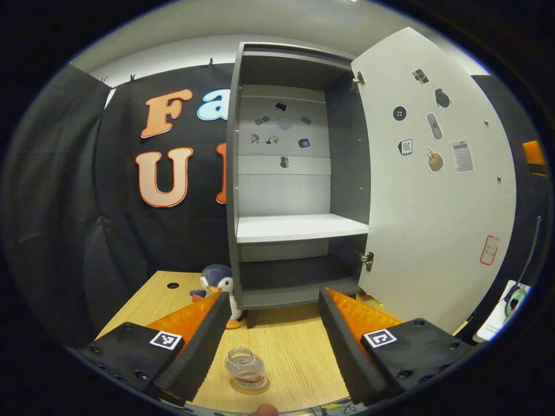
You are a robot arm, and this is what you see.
In camera coordinates, the spot at pixel column 377, row 167 has a depth of 41.3 centimetres.
The real-world distance between the spot at pixel column 307, row 215 and the spot at pixel column 272, row 205 is approximately 13.3 centimetres.
Measured from the camera, the spot at pixel column 272, row 205 is 67.5 centimetres away.
